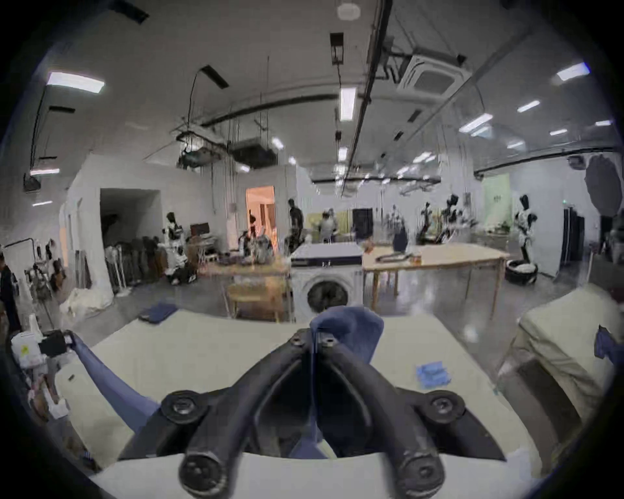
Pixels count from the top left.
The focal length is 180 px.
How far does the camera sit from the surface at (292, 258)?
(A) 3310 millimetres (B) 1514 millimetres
(B) 1514 millimetres

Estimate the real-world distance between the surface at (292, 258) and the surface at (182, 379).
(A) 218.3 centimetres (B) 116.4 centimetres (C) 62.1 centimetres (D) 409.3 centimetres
(B) 116.4 centimetres

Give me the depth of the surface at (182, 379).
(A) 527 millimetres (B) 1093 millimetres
(A) 527 millimetres

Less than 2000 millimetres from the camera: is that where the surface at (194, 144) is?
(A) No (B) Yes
(A) No

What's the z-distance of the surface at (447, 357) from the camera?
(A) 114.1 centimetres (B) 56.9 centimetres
(B) 56.9 centimetres

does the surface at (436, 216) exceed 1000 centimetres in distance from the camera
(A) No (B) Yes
(A) No

